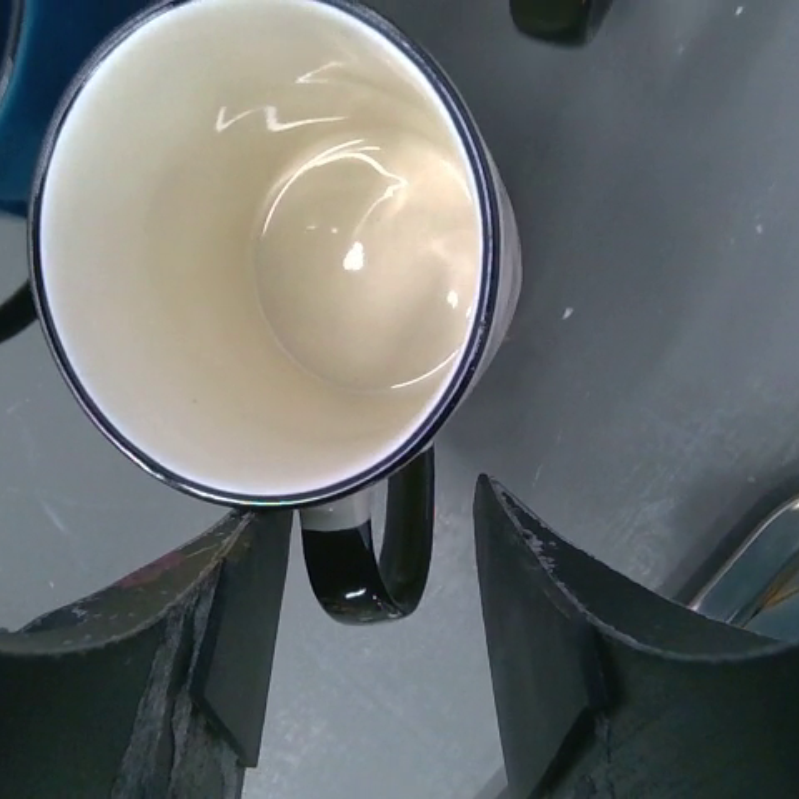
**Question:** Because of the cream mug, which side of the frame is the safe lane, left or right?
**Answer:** Right

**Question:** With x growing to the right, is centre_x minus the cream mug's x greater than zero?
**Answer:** Yes

